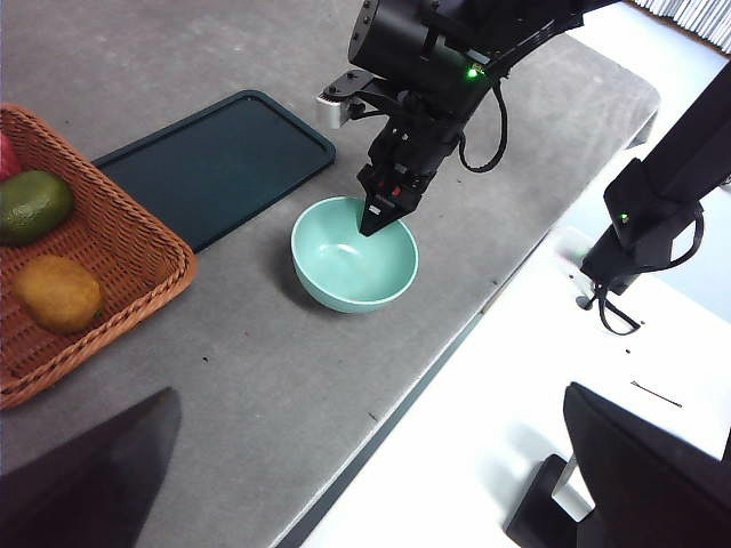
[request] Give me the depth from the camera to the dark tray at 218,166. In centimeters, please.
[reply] 60.4 centimetres
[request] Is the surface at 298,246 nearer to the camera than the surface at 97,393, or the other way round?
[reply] the surface at 97,393
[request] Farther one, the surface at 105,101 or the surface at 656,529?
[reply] the surface at 105,101
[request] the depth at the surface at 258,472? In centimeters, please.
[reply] 42.0 centimetres
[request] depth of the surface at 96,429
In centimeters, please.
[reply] 10.0 centimetres
